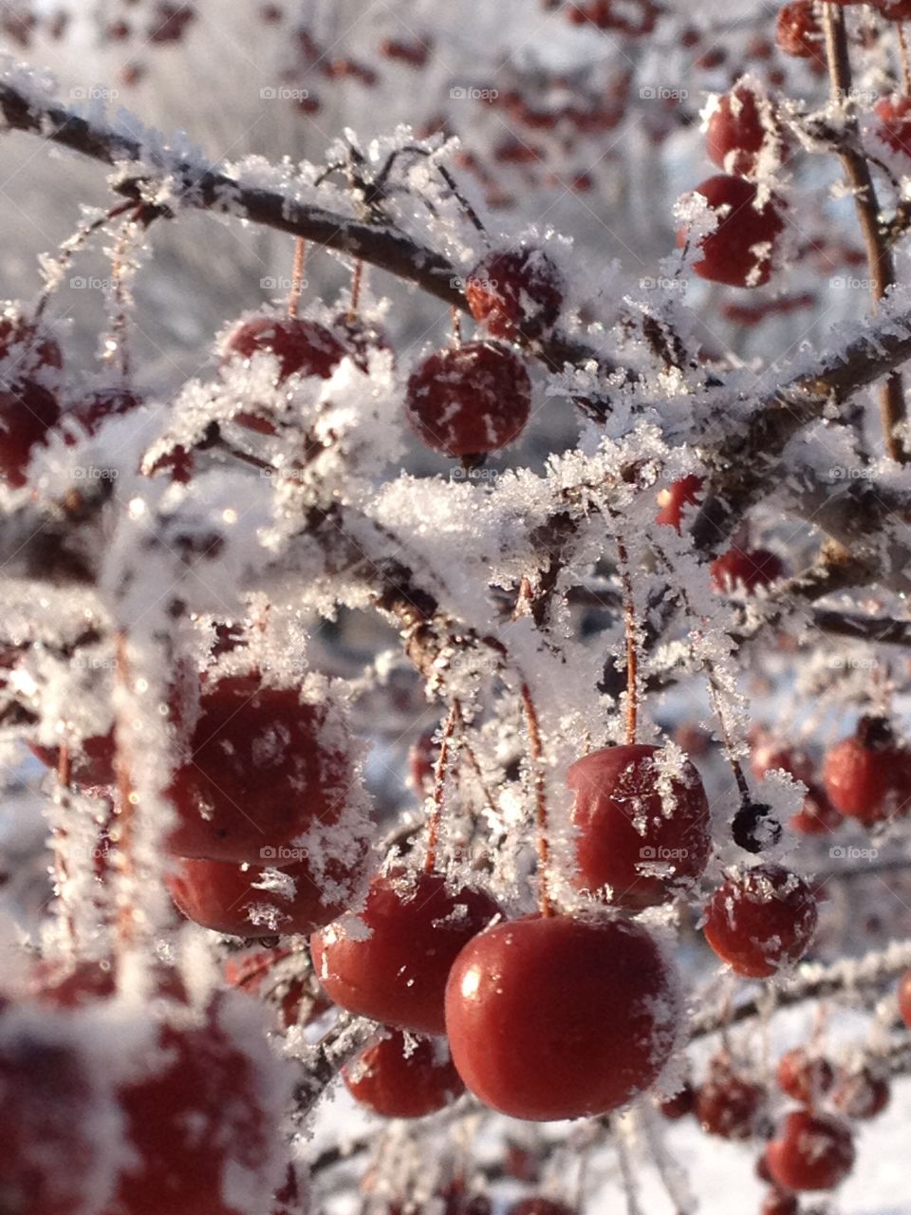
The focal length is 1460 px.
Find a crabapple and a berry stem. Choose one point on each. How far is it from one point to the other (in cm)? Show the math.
Crabapple: at (560, 1015), depth ≈ 9.0 cm
Berry stem: at (539, 799), depth ≈ 9.5 cm
Difference in the image plane ≈ 1.3 cm
Depth difference = 9.5 - 9.0 = 0.5 cm
Straight-line distance = √(difference in the image plane² + depth difference²) = √(1.3² + 0.5²) = 1.4 cm
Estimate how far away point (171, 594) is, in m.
0.078
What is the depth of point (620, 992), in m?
0.090
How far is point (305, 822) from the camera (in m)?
0.091
